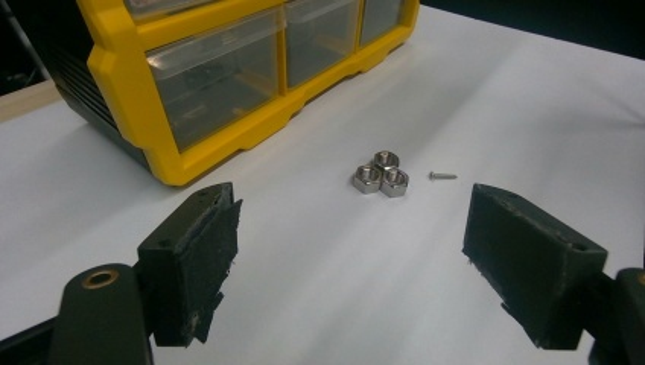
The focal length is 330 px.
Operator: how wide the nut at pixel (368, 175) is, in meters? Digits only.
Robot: 0.022
